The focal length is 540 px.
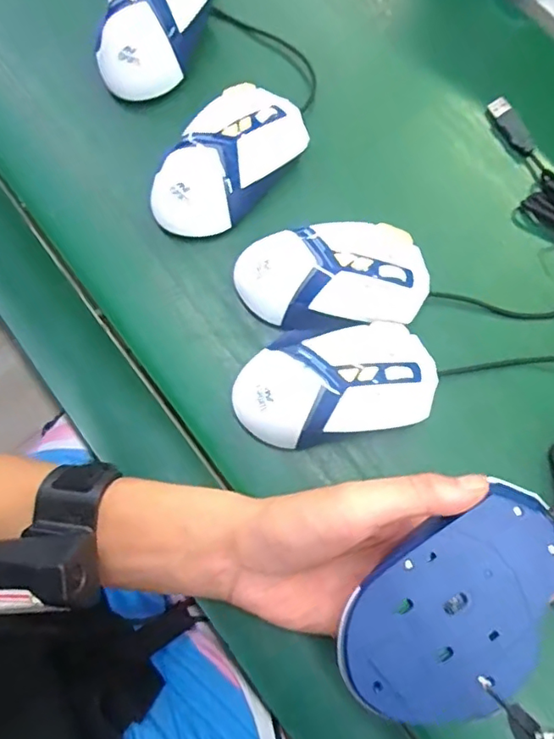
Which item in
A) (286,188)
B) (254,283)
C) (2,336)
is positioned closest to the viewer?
(254,283)

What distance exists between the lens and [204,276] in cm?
37.8

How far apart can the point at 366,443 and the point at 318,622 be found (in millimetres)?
112

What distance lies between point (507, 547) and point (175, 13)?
402 mm

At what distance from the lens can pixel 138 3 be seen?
0.38 m

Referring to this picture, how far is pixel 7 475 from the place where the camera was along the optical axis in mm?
318

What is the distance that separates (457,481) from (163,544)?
15.1 centimetres

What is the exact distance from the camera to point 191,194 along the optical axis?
1.177ft

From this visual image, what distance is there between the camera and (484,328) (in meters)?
0.36

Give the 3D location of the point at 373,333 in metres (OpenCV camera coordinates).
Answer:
(0.058, -0.022, 0.330)

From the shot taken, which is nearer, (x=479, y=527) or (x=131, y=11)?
(x=479, y=527)

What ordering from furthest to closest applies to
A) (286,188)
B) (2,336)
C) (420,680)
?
(2,336) > (286,188) > (420,680)

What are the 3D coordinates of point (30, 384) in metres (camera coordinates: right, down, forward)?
(-0.562, 0.034, 1.236)

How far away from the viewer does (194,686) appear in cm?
46.6

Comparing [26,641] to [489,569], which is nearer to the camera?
[489,569]

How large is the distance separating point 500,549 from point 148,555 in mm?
173

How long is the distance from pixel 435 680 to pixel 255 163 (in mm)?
313

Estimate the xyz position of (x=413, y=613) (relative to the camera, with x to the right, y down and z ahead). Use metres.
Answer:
(0.062, 0.110, 0.245)

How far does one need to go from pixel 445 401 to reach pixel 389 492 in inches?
4.52

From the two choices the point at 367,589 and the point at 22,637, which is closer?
the point at 367,589

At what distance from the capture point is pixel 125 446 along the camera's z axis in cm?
36.6

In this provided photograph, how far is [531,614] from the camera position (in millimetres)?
240

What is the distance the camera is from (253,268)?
1.136ft
